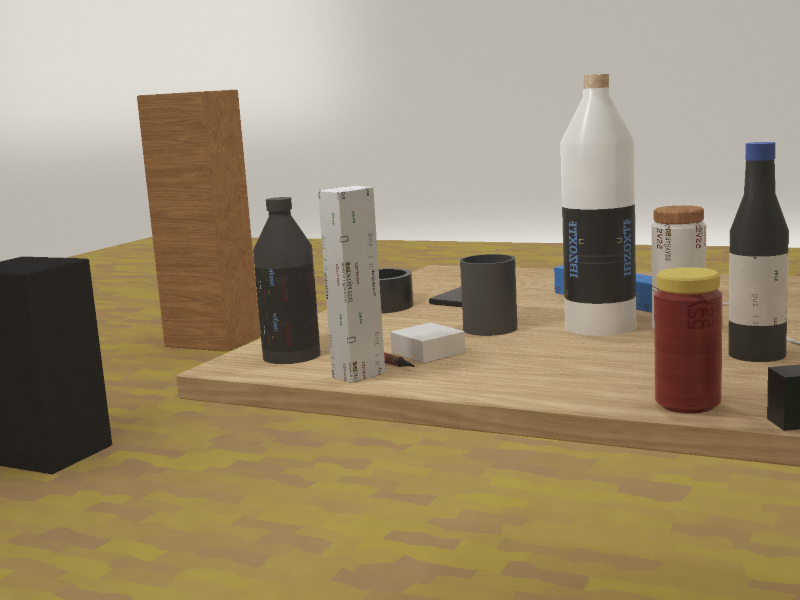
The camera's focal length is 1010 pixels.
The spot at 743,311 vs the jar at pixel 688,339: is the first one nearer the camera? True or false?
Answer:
False.
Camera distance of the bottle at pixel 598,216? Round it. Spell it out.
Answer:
One hundred twenty centimetres.
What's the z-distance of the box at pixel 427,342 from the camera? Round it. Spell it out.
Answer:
One hundred fifteen centimetres.
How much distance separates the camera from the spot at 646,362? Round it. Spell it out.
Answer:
One hundred eleven centimetres.
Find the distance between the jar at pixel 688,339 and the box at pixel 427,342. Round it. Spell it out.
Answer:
Thirty-three centimetres.
